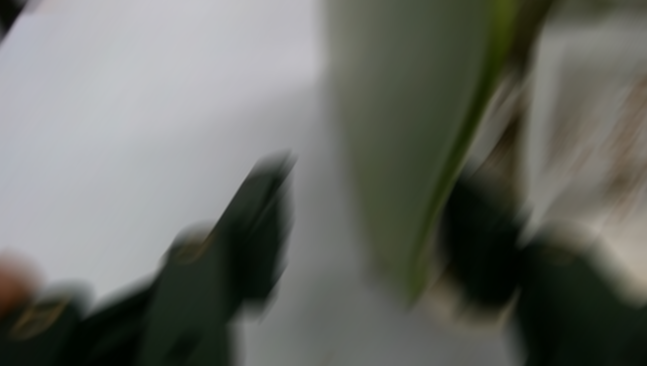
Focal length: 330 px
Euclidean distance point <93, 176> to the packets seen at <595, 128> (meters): 0.214
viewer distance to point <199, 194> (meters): 0.166
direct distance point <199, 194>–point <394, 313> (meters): 0.108
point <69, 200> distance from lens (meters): 0.169
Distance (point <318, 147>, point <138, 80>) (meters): 0.128
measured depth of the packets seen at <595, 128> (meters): 0.087
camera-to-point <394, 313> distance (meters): 0.134
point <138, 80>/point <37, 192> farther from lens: point <138, 80>
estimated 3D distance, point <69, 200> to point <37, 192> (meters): 0.020
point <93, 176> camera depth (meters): 0.175
